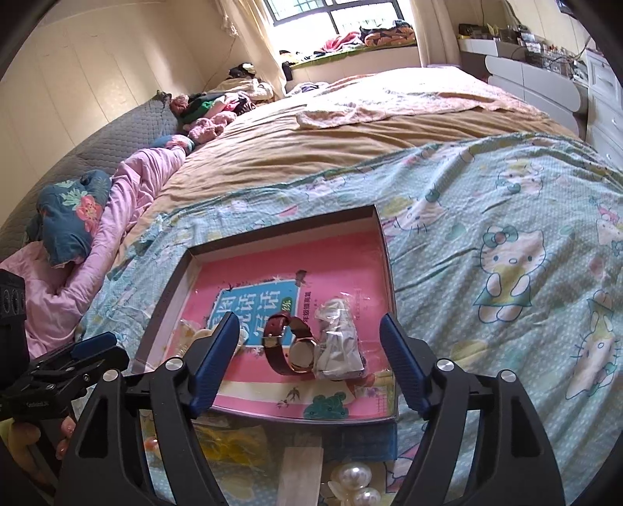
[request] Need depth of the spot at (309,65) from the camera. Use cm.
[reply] 204.6 cm
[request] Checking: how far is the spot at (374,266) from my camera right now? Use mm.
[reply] 255 mm
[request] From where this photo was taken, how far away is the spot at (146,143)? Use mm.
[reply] 1373 mm
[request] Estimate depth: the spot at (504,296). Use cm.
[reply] 16.6 cm
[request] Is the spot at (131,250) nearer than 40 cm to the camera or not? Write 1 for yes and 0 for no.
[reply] 0
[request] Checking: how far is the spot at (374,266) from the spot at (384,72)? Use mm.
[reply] 1480 mm
